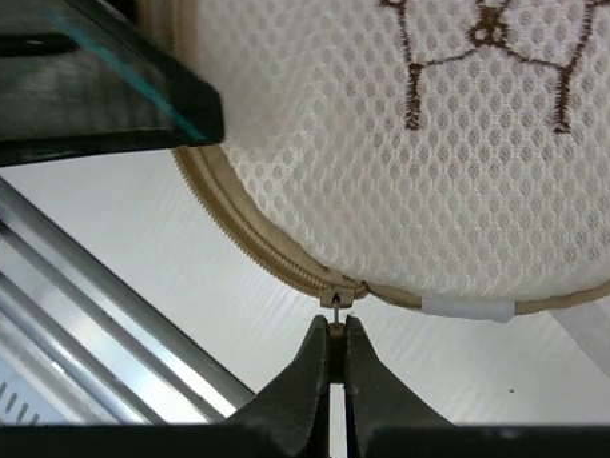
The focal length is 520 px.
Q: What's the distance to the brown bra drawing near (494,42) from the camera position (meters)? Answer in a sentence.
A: The estimated depth of the brown bra drawing near (494,42) from the camera is 0.118 meters.
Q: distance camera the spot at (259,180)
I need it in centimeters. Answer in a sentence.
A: The distance from the camera to the spot at (259,180) is 13.0 centimeters.
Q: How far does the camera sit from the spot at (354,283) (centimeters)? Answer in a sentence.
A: The distance between the lens and the spot at (354,283) is 13.5 centimeters.
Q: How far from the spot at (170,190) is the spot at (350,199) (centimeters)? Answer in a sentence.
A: The direct distance between the spot at (350,199) and the spot at (170,190) works out to 20.6 centimeters.
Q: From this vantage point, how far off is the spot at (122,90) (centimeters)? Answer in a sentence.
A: The spot at (122,90) is at a depth of 11.9 centimeters.
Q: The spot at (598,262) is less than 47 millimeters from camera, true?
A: no
